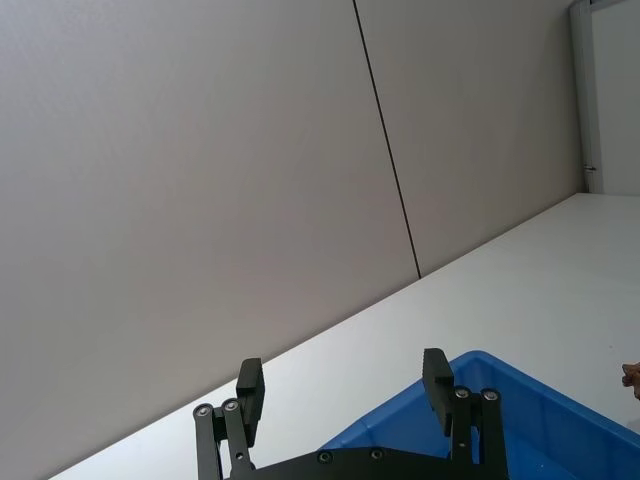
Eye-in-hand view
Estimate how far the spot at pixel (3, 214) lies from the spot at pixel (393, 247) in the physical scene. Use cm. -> 49.0 cm
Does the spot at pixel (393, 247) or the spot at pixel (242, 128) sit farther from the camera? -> The spot at pixel (393, 247)
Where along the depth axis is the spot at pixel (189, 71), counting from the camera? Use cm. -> 45.7 cm
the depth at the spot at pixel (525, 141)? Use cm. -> 70.4 cm
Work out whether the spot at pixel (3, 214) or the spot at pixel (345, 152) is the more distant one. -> The spot at pixel (345, 152)
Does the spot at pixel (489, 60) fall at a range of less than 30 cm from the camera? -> No
